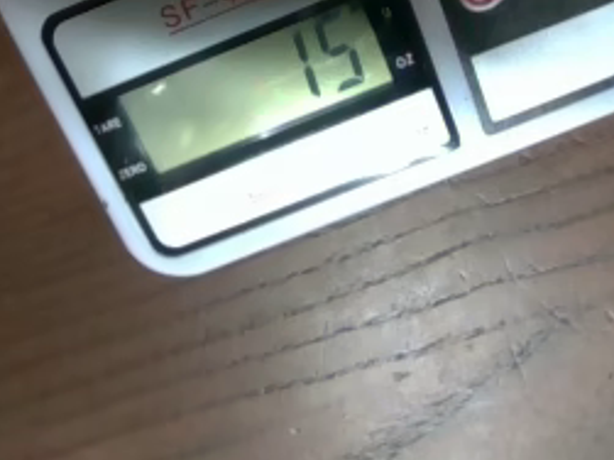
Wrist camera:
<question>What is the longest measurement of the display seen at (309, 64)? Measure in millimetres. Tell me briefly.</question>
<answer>Roughly 50 mm at its longest.</answer>
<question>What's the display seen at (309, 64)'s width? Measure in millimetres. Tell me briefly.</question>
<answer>Around 18 mm, I'd say.</answer>
